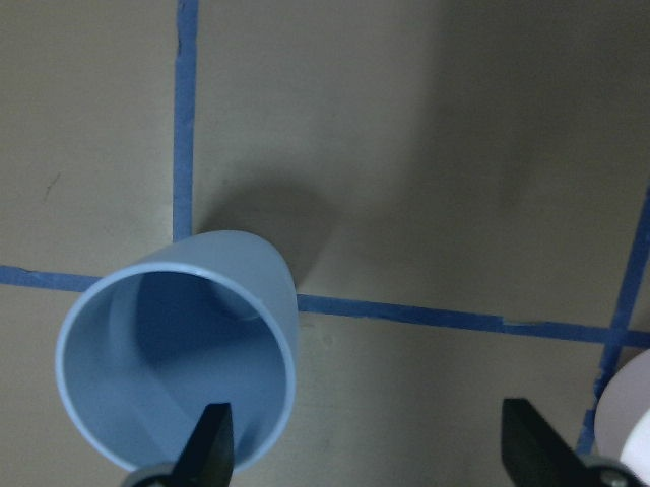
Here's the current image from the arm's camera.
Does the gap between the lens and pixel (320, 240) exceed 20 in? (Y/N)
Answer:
N
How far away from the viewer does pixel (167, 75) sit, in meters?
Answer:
Its depth is about 0.233 m.
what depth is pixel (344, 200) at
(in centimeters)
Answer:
The camera is 24.8 cm from pixel (344, 200).
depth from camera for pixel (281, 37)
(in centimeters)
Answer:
Approximately 22.8 cm.
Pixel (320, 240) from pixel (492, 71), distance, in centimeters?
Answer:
That's roughly 12.0 cm.
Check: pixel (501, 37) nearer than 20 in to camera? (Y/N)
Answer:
Y
